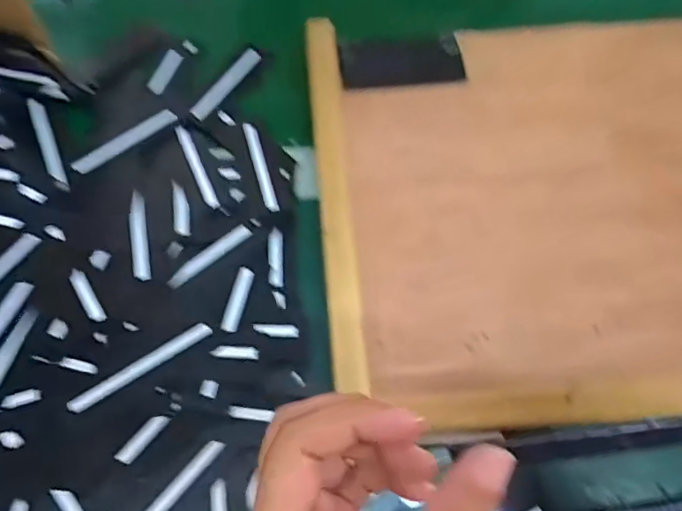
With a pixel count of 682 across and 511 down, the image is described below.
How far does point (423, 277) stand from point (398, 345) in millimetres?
51

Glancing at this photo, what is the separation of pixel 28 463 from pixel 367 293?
7.92 inches

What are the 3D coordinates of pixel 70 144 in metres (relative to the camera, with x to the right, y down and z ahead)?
(-0.192, -0.078, 0.363)

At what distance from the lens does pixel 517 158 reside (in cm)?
38.5

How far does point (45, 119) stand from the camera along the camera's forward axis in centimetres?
36.7

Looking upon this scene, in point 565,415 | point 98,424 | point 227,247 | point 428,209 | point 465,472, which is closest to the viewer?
point 465,472

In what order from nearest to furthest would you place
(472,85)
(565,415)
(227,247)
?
(565,415) < (227,247) < (472,85)

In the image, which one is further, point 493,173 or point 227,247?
point 493,173

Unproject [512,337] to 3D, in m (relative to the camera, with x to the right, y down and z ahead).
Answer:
(0.103, 0.050, 0.326)

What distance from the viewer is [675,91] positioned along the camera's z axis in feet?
1.348

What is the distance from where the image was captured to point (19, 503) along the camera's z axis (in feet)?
0.826

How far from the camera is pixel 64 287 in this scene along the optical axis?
297 millimetres

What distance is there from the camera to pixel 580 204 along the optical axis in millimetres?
370

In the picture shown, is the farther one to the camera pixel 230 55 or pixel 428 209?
pixel 230 55

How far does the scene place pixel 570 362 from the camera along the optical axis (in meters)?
0.316

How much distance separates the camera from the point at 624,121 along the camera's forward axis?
400 millimetres

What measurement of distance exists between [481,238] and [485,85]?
129 mm

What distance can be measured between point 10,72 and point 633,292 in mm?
449

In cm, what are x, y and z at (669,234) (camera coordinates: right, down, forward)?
(21.9, -1.4, 36.7)

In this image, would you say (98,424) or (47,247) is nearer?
(98,424)

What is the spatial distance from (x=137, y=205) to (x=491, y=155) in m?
0.249

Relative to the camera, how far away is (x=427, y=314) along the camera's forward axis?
12.94 inches

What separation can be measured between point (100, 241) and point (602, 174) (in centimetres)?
34.5
